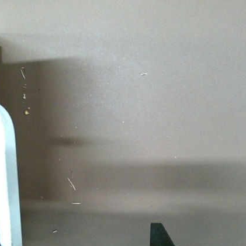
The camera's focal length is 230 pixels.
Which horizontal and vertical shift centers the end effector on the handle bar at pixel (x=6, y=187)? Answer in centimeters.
Left: 3.6 cm, up: 4.4 cm.
